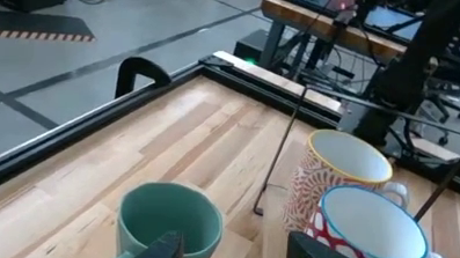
Query: The white blue-rimmed mug at (359, 225) is not as close as the teal-green mug at (163, 207) to which side edge of the photo, left or right?
Result: left
Query: A cursor meant for the red-patterned mug at (341, 161) was placed on the teal-green mug at (163, 207) by mistake. Which direction, as seen in this photo, corrects it: right or left?
Result: right
Query: If a pan meant to centre the red-patterned mug at (341, 161) went the wrong way, which edge of the view would the red-patterned mug at (341, 161) drift toward, right or left?
Result: right
